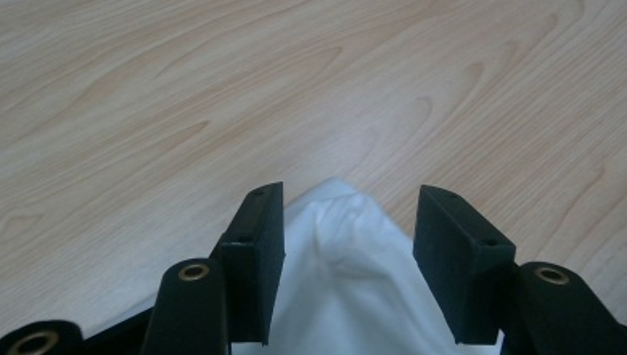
**Question:** Range to the cloth located at (x=348, y=272)?
**Answer:** ~15.7 centimeters

**Question:** How far are the spot at (x=565, y=132) and the spot at (x=63, y=10) from each other?
**Answer:** ~32.6 centimeters

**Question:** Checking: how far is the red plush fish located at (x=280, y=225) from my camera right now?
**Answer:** no red plush fish visible

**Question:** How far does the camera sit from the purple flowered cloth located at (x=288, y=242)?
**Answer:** not in view

